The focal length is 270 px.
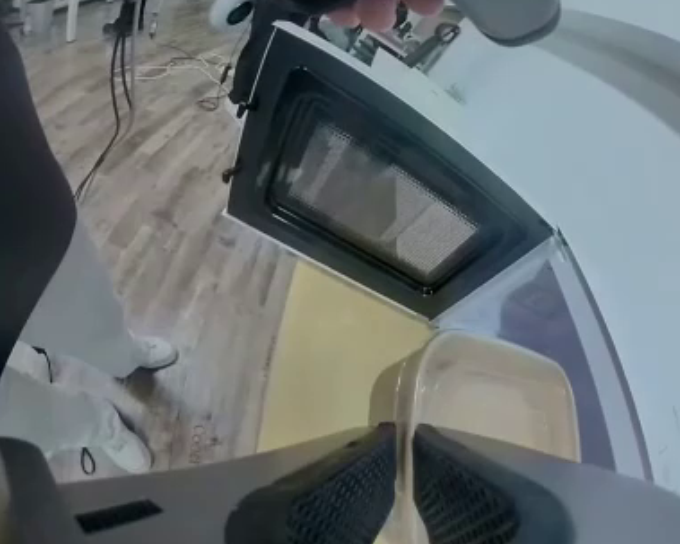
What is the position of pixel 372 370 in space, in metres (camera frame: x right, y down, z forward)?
(0.041, 0.134, 0.351)

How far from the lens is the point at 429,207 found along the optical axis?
289 millimetres

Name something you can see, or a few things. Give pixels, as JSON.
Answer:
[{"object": "clear container", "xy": [505, 392]}]

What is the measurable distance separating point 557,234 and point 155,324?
3.721ft

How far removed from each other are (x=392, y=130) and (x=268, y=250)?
103.0cm

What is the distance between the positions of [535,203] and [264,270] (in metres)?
1.054

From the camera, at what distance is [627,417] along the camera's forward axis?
122 millimetres

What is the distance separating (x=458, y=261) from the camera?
333 millimetres

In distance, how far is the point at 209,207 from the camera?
3.931 feet

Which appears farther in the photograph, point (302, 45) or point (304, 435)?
point (304, 435)

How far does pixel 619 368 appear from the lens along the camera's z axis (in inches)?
5.63

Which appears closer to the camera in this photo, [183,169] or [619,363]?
[619,363]

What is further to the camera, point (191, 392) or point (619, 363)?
point (191, 392)

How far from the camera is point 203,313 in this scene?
98.1 cm

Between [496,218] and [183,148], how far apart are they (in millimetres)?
1536

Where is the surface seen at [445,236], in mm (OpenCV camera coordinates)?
(127, -45, 311)

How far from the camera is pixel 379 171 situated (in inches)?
10.93

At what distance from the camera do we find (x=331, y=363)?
1.107 ft
